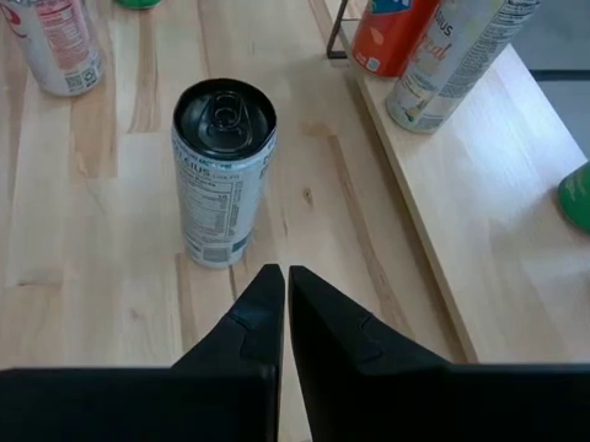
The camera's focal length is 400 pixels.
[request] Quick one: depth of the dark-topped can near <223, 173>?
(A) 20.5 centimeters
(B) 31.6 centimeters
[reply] A
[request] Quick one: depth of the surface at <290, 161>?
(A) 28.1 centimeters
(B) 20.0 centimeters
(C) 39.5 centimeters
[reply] C
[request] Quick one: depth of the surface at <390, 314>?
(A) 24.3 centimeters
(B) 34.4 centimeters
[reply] B
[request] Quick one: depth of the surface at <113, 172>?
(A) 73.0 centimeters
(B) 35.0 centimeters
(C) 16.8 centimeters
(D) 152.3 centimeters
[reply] B
